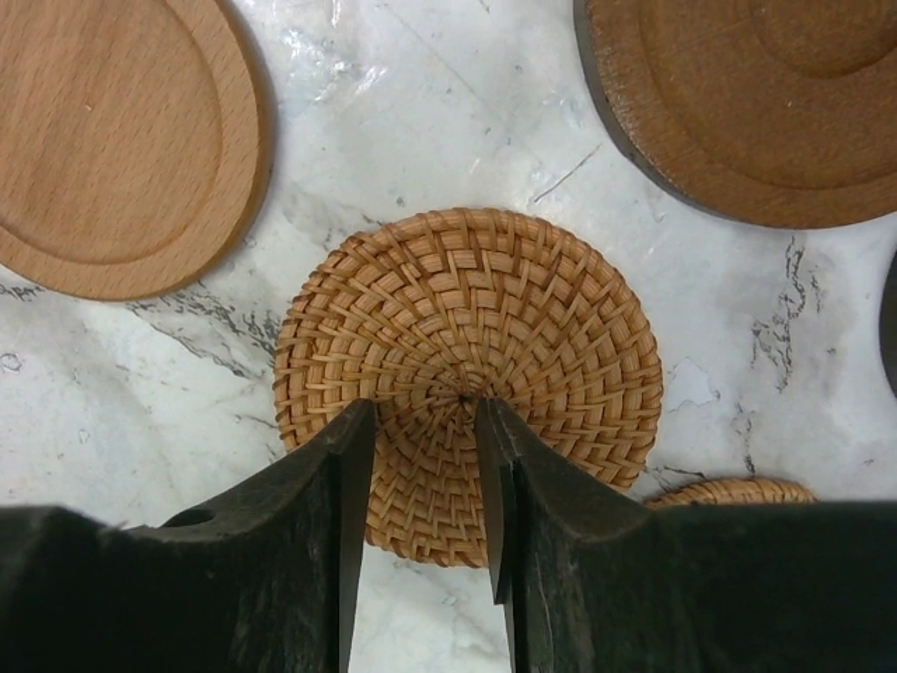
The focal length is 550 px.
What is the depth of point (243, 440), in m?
0.163
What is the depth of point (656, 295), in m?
0.148
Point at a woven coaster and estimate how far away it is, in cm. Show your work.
Position in the image: (723, 491)
Opposite edges: (663, 495), (807, 489)
Size in pixels = √((807 − 663)² + (495 − 489)²) = 144 px
Real size ≈ 4.2 cm
Distance = focal length × real size / size in pixels = 550 × 4.2 / 144 = 16.0 cm
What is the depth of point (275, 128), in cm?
13.6
